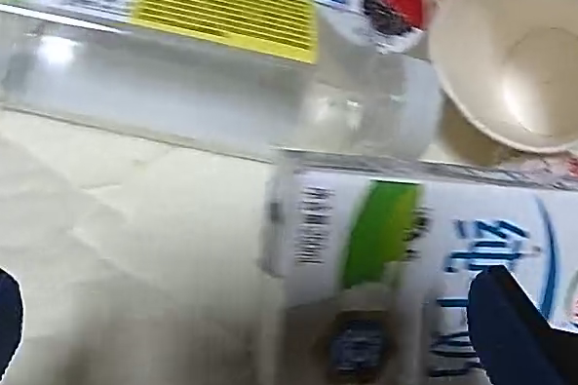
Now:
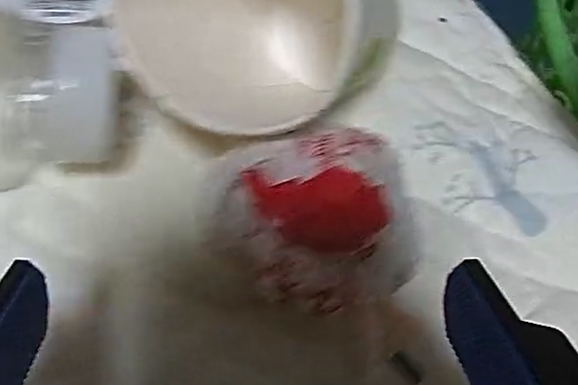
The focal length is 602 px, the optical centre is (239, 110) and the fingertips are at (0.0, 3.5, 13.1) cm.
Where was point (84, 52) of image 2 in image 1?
[424, 79]
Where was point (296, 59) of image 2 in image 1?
[519, 106]
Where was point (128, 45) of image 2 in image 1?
[445, 78]
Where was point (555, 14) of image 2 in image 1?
out of view
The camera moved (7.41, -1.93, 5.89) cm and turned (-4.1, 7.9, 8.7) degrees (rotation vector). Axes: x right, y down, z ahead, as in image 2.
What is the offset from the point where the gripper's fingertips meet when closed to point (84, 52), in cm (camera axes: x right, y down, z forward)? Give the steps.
Match in image 1: (424, 79)
Lens distortion: small
With the camera's turn undone = (424, 79) rotated by (4.1, -7.9, -8.7) degrees = (328, 16)
Parallax in x = 328 − 84 = 244 px
Pixels from centre = 328 − 239 = 89 px
Depth = (focal length × move right − pixels from centre × move ahead) / parallax = (602 × 7.41 − 89 × 5.89) / 244 = (4460.82 − 524.21) / 244 = 3936.61 / 244 = 16.1 cm
Right of the camera ≈ -4.3 cm
Down from the camera ≈ -1.6 cm
From the fingertips = (right, down, depth) − fingertips = (-4.3, -1.6, 16.1) − (0.0, 3.5, 13.1) = (-4.3, -5.1, 3.0) cm
If I closed now, would that point be between the fingertips? no
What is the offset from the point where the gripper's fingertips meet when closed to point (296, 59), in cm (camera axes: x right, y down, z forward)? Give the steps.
Match in image 1: (519, 106)
Lens distortion: too large to triangulate
Depth ≈ 20.8 cm
Right of the camera = (x − centre x) × depth / focal length = (296 − 239) × 20.8 / 602 = 2.0 cm
Down from the camera = (y − centre y) × depth / focal length = (59 − 110) × 20.8 / 602 = -1.8 cm
From the fingertips = (right, down, depth) − fingertips = (2.0, -1.8, 20.8) − (0.0, 3.5, 13.1) = (2.0, -5.3, 7.7) cm
If I closed now, would that point be between the fingertips? no
